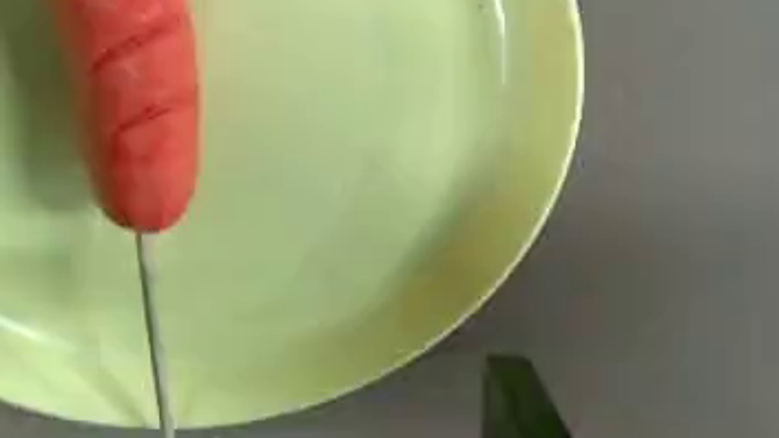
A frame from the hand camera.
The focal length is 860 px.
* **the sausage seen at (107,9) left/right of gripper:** left
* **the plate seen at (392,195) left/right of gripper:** right
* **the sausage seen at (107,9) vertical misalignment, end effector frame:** 7 centimetres up
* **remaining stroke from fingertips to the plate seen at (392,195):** 8 centimetres
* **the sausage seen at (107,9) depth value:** 17 centimetres
